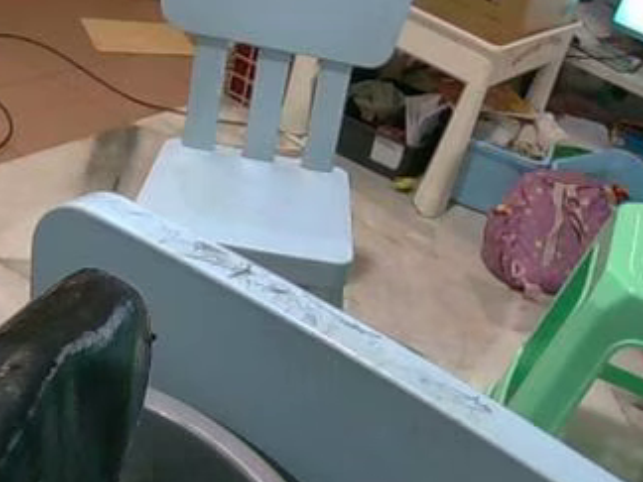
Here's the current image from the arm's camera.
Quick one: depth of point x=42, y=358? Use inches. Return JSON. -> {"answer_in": 3.0}
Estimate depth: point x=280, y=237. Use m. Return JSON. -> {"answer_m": 1.069}
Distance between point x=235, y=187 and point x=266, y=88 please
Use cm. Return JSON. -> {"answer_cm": 16.0}
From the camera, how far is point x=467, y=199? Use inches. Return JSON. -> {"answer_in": 71.3}
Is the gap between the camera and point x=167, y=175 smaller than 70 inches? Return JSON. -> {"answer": true}
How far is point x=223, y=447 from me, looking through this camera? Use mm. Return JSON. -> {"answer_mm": 366}
